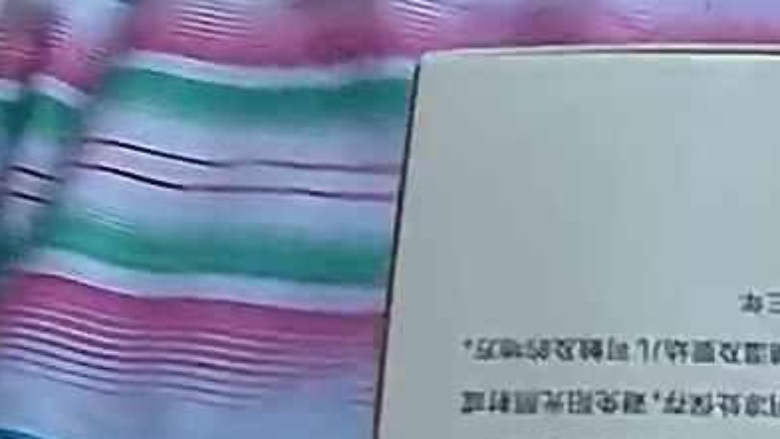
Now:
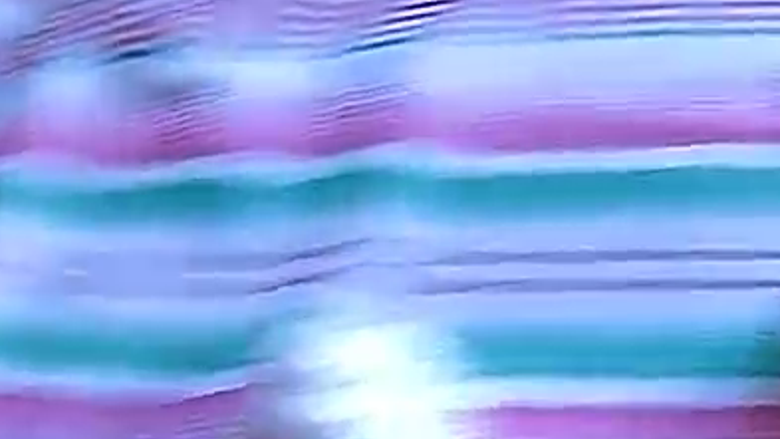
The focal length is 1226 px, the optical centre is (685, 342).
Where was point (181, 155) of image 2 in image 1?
[341, 59]
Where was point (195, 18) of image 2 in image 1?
out of view
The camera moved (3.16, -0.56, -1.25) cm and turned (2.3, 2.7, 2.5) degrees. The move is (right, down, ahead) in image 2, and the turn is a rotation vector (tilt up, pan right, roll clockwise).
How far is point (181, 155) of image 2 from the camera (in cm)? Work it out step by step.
Same point in image 1: (341, 59)
Lens distortion: too large to triangulate
Estimated depth ≈ 30.0 cm
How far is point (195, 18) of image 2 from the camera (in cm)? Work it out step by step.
Same point in image 1: out of view, so can't triangulate
Estimated depth ≈ 32.5 cm
